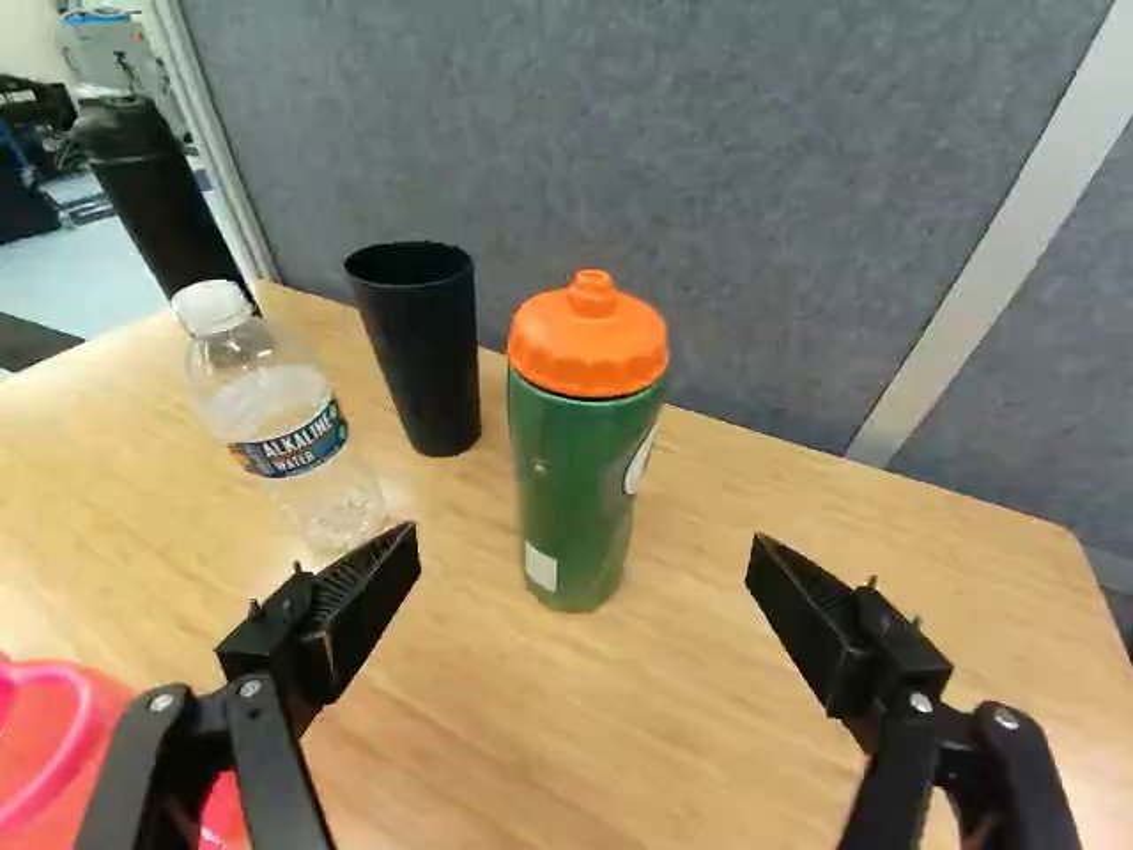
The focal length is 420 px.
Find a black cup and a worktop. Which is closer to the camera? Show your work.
Black cup: pixel (416, 344), depth ≈ 30.5 cm
Worktop: pixel (583, 762), depth ≈ 23.2 cm
Depths: 23.2 < 30.5
Answer: worktop
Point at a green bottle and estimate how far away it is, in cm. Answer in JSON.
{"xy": [592, 470], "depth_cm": 19.3}
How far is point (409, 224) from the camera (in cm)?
50.1
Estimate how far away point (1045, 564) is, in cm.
34.1
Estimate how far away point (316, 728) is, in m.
0.235
